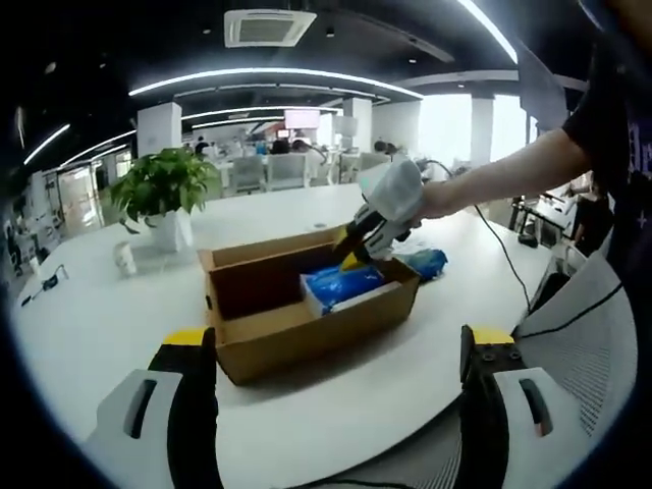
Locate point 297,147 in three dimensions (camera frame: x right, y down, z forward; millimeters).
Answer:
(-490, -1180, 2667)

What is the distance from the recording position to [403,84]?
4.456 metres

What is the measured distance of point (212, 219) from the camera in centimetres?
75.9

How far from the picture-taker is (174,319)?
29.4cm

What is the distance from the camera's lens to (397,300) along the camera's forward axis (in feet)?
0.951

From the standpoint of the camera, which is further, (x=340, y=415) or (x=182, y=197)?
(x=182, y=197)

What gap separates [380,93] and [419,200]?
6.681 m

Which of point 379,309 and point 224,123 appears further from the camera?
point 224,123

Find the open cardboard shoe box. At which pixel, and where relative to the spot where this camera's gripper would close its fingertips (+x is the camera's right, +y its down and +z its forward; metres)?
[295, 331], offset (-0.040, 0.052, 0.091)

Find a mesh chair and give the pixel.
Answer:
(596, 347)

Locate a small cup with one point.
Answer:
(124, 260)

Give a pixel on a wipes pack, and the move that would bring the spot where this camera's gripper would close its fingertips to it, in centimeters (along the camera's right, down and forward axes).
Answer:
(423,262), offset (18.0, 0.1, 28.4)

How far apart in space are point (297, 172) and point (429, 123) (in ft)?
14.968

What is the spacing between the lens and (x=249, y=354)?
0.649 ft

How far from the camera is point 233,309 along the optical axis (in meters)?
0.326

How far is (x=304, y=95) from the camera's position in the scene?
18.118 feet

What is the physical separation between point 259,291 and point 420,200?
287mm

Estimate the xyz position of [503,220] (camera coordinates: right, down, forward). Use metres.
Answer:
(1.916, -0.181, 1.905)

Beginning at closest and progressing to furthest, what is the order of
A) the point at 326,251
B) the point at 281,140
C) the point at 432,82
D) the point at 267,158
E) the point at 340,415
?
the point at 340,415 < the point at 326,251 < the point at 267,158 < the point at 281,140 < the point at 432,82

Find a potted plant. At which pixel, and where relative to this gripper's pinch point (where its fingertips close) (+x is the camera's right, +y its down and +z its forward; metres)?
(163, 188), offset (-0.439, -0.173, 0.293)

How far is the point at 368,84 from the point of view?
4.736 m

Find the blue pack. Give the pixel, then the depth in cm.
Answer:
[341,286], 32.5 cm

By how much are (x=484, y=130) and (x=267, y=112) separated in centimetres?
620.5
